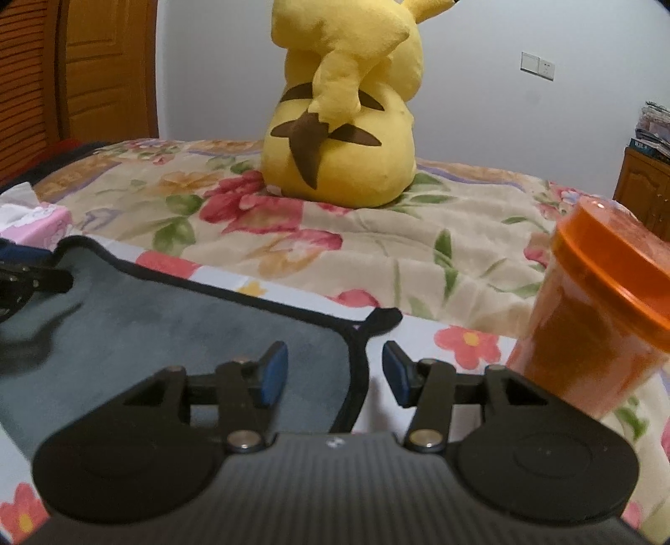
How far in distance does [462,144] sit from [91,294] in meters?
1.450

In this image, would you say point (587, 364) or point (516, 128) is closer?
point (587, 364)

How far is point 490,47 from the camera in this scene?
3.129 ft

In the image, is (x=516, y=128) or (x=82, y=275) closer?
(x=82, y=275)

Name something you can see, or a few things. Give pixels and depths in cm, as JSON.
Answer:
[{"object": "floral sheet", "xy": [423, 336], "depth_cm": 21.8}]

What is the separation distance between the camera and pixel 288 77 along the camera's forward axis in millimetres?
416

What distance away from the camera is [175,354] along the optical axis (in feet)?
0.563

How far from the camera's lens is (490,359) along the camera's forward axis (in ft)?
0.660

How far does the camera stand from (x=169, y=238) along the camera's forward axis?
348mm

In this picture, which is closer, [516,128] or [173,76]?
[516,128]

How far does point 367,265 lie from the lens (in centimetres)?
31.7

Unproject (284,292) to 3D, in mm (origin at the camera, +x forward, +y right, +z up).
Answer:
(248, -42, -15)

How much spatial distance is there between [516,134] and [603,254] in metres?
1.452

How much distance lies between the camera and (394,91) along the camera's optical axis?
1.348ft

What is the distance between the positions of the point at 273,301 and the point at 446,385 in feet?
0.574

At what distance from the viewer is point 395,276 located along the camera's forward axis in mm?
304

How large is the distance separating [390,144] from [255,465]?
1.405 ft

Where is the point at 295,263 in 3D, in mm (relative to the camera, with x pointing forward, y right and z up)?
(315, -42, 11)
